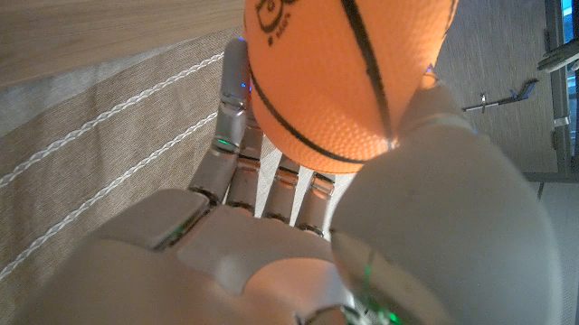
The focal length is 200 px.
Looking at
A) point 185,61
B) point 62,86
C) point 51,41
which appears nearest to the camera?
point 51,41

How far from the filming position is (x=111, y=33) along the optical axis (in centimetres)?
32.9

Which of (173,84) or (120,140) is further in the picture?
(173,84)

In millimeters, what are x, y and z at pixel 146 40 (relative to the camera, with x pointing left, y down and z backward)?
(277, -227, -382)

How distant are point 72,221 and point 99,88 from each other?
0.771 ft

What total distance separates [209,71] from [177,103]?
10.3 cm

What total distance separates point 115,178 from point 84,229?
3.88 inches

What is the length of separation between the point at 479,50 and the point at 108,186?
185.3 cm

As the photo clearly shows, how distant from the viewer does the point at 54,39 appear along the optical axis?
285 millimetres

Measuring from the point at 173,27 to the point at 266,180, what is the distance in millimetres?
362

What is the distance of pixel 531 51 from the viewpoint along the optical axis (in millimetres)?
1131

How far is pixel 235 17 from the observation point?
45.9cm

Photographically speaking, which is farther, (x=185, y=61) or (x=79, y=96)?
(x=185, y=61)

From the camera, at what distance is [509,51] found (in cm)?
117.3

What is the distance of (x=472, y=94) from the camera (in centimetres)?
134.9

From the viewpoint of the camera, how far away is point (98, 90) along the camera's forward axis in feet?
1.265

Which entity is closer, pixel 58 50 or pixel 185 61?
pixel 58 50

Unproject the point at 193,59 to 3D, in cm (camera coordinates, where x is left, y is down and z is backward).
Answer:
(22.9, -23.5, -46.5)

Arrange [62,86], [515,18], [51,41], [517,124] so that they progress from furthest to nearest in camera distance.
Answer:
[517,124]
[515,18]
[62,86]
[51,41]

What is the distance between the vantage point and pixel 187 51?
1.507 feet

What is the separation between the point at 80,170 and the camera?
375mm

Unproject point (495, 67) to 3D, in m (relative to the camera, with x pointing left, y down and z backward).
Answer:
(-1.230, -0.577, -1.231)

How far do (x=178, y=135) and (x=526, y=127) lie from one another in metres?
1.903
